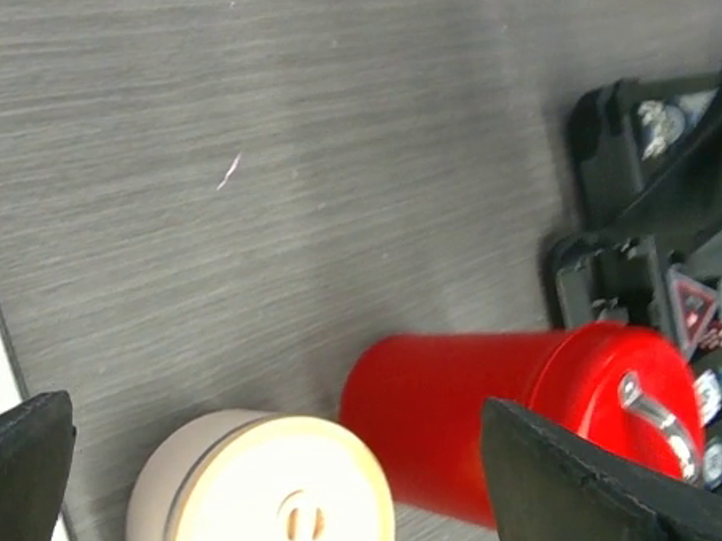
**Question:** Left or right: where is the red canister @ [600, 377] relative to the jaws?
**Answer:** right

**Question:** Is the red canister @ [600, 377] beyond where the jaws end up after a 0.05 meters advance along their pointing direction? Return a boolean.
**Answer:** true

